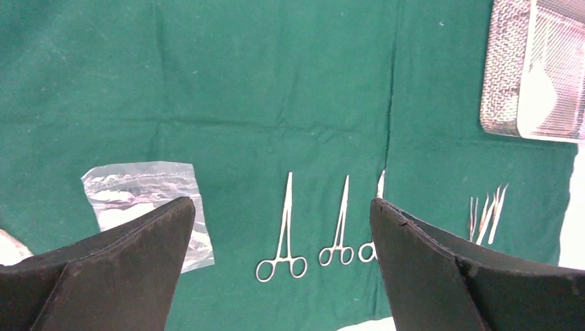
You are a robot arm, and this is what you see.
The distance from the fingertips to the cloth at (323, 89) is 259 millimetres.
